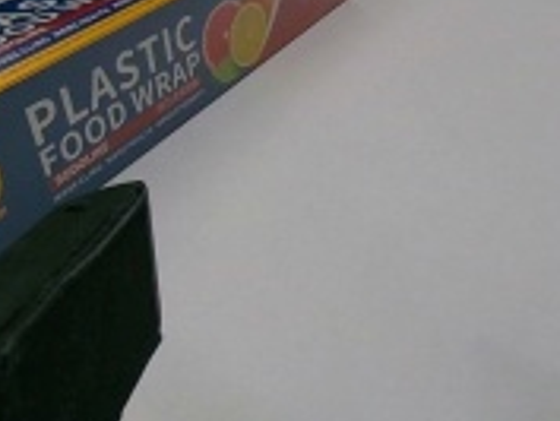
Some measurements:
Query: Compute the depth of the spot at pixel column 428, row 257 in camera coordinates. (Unit: centimetres)
Result: ~21.9 centimetres
Query: What's the range from the camera to the spot at pixel column 460, row 368 (centimetres)?
Result: ~18.6 centimetres
Query: what depth is the spot at pixel column 137, row 144 at
(Unit: centimetres)
Result: ~26.7 centimetres
Query: Give me the range from the camera to the spot at pixel column 438, row 83. (Unit: centimetres)
Result: ~30.8 centimetres
Query: Compute the depth of the spot at pixel column 93, row 131 in camera coordinates. (Unit: centimetres)
Result: ~24.5 centimetres
Query: What's the range from the camera to the spot at pixel column 298, row 188 (centimetres)?
Result: ~25.1 centimetres
